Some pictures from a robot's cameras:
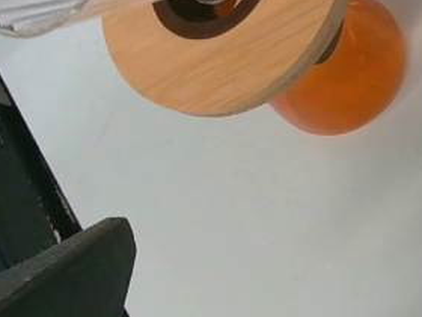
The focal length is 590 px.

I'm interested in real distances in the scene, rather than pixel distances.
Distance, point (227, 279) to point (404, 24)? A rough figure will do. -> A string stretched from point (227, 279) to point (404, 24) would measure 0.20 metres.
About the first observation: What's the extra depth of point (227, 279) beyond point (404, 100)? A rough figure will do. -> Subtracting the depth of point (404, 100) from that of point (227, 279) gives 0.05 metres.
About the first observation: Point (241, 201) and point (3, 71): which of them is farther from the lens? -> Between point (241, 201) and point (3, 71), the object deeper in the scene is point (3, 71).
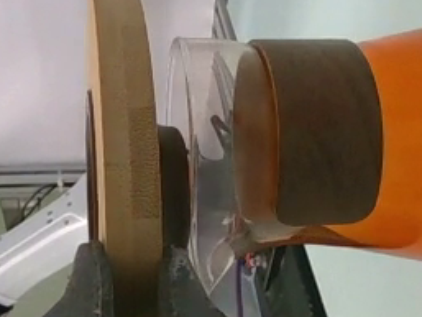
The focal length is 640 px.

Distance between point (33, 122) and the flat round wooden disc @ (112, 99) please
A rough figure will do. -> In the real scene, point (33, 122) and the flat round wooden disc @ (112, 99) are separated by 0.83 metres, point to point.
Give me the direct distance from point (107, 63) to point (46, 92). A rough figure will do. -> From point (107, 63) to point (46, 92) it is 0.79 metres.
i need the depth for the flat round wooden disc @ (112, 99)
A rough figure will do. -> By my estimate, the flat round wooden disc @ (112, 99) is 0.13 metres from the camera.
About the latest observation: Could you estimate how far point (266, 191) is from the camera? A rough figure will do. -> Relative to the camera, point (266, 191) sits at a depth of 0.18 metres.
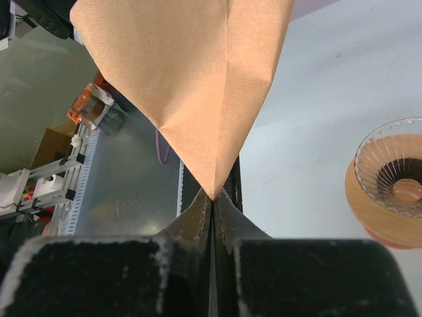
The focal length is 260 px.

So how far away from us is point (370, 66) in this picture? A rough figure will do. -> In camera coordinates, point (370, 66) has a depth of 0.50 metres.
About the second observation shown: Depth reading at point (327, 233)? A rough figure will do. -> Along the camera's viewing axis, point (327, 233) is 0.20 metres out.
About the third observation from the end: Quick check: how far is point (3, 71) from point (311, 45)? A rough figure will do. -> The vector from point (3, 71) to point (311, 45) has a length of 0.40 metres.
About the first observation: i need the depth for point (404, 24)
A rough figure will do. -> The distance from the camera to point (404, 24) comes out to 0.34 metres.
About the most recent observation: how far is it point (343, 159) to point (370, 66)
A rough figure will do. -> The straight-line distance between point (343, 159) and point (370, 66) is 0.20 metres.
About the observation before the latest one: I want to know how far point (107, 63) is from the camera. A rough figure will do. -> The camera sees point (107, 63) at a depth of 0.14 metres.
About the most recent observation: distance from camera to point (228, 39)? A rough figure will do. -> Point (228, 39) has a depth from the camera of 0.11 metres.
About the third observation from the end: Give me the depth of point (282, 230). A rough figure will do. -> The depth of point (282, 230) is 0.37 metres.
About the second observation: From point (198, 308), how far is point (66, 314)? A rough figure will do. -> The segment joining point (198, 308) and point (66, 314) has a length of 0.02 metres.
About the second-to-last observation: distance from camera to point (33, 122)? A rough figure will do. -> Point (33, 122) lies at roughly 0.93 metres from the camera.
